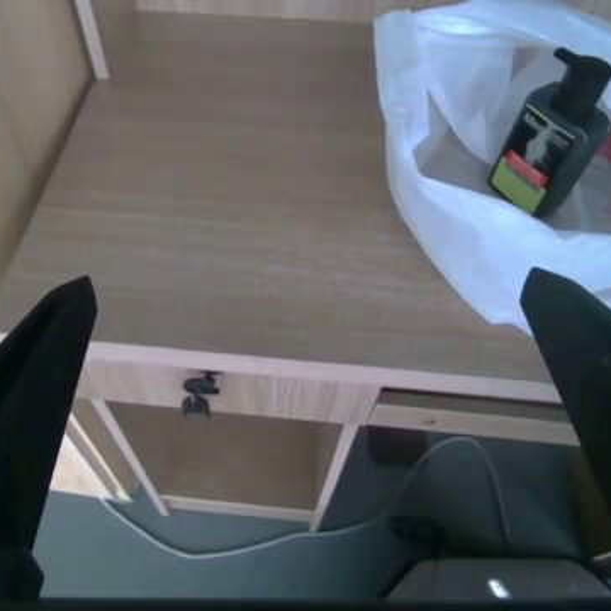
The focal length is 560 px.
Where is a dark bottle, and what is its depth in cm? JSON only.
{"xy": [557, 134], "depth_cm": 41.9}
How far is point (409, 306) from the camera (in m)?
0.433
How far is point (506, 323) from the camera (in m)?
0.425
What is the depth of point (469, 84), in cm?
47.8
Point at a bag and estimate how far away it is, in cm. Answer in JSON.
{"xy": [464, 53], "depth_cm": 45.4}
